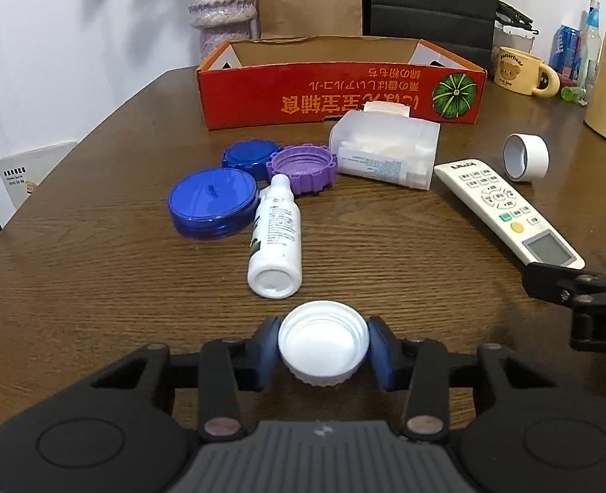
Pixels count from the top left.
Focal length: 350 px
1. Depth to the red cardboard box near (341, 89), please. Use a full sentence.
The red cardboard box near (341, 89) lies at roughly 33.9 cm from the camera.
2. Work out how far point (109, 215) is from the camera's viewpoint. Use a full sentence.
Point (109, 215) is at a depth of 25.4 cm.
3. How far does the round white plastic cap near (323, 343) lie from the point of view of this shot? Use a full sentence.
The round white plastic cap near (323, 343) appears at a camera distance of 13.5 cm.
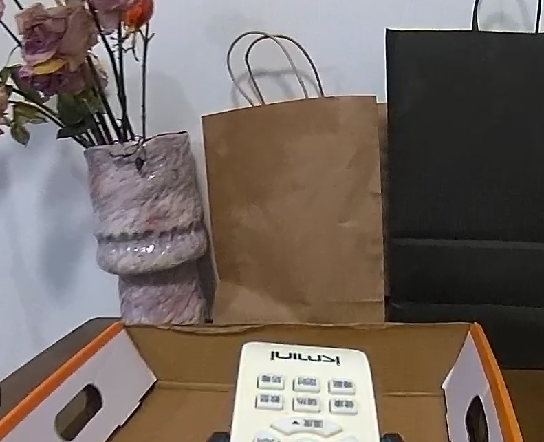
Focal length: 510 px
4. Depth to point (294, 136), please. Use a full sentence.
Point (294, 136) lies at roughly 53.7 cm from the camera.
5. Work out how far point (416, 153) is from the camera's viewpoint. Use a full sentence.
Point (416, 153) is at a depth of 45.3 cm.
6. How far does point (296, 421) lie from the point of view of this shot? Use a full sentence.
Point (296, 421) appears at a camera distance of 13.5 cm.
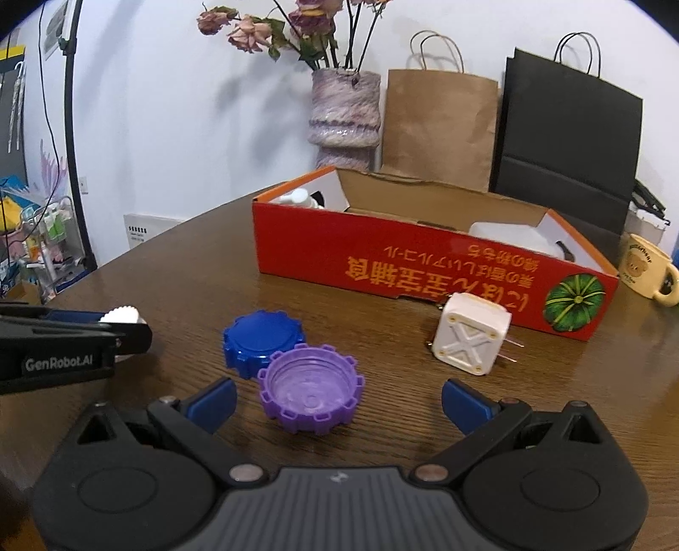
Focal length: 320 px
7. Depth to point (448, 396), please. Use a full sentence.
Point (448, 396) lies at roughly 12.7 cm from the camera.
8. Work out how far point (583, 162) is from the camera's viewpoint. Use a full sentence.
Point (583, 162) is at a depth of 35.1 cm.
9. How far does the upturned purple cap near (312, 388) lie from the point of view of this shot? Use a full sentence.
The upturned purple cap near (312, 388) appears at a camera distance of 15.4 cm.
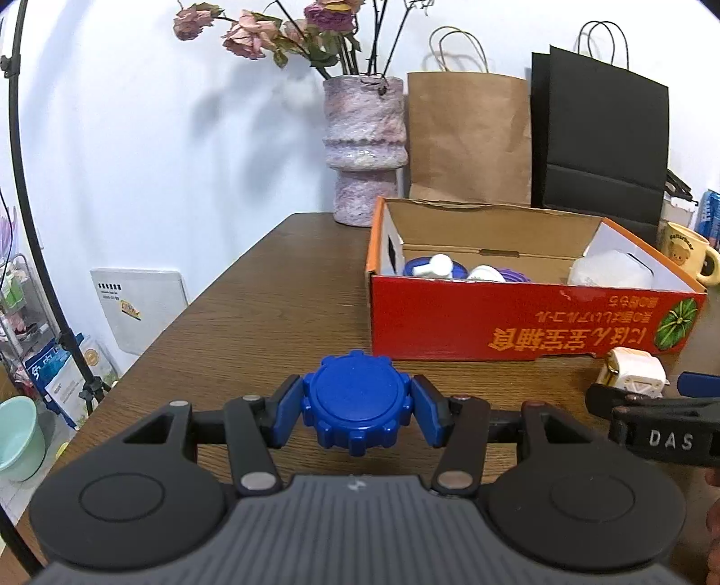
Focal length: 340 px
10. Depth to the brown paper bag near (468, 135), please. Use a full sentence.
The brown paper bag near (468, 135) lies at roughly 46.4 cm from the camera.
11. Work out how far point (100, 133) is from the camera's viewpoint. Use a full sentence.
Point (100, 133) is at a depth of 60.7 cm.
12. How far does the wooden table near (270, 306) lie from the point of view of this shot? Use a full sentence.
The wooden table near (270, 306) appears at a camera distance of 31.8 cm.
